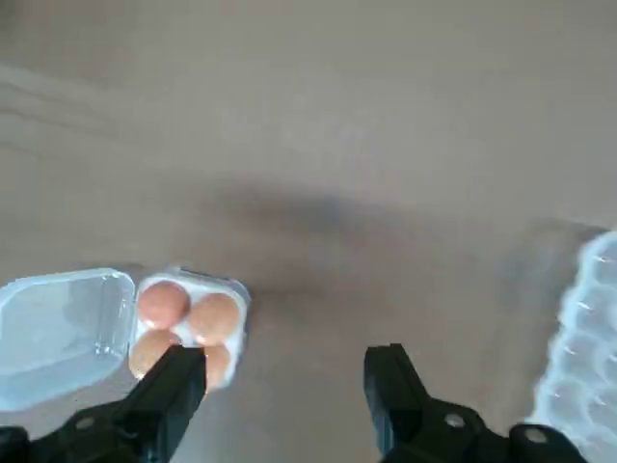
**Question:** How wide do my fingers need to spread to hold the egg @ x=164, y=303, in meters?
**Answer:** 0.042 m.

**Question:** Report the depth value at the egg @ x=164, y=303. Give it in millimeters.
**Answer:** 321 mm.

